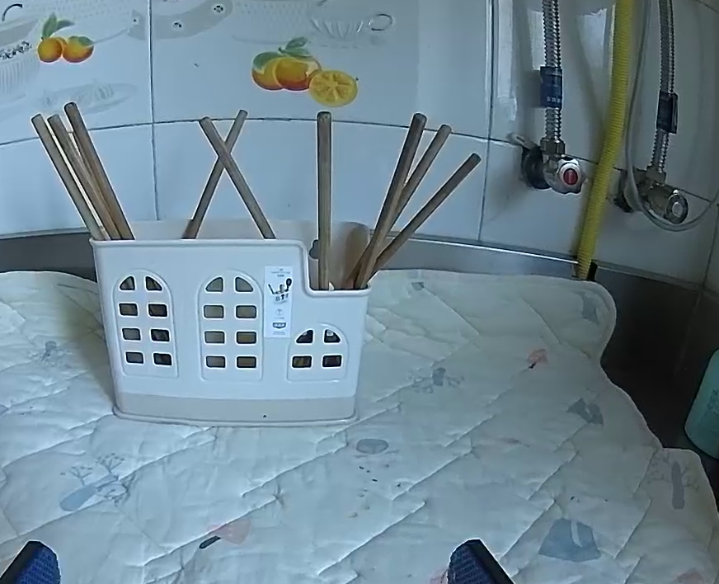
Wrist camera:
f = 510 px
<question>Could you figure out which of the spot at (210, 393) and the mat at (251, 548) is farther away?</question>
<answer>The spot at (210, 393).</answer>
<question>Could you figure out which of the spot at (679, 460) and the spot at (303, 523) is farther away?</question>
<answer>The spot at (679, 460).</answer>
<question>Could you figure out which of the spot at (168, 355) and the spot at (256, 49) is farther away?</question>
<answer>The spot at (256, 49).</answer>
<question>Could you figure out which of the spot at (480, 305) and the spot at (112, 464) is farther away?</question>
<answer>The spot at (480, 305).</answer>
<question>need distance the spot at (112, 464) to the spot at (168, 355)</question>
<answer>8.8 centimeters.</answer>
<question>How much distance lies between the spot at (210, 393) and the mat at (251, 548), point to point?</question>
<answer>13.4 centimeters.</answer>
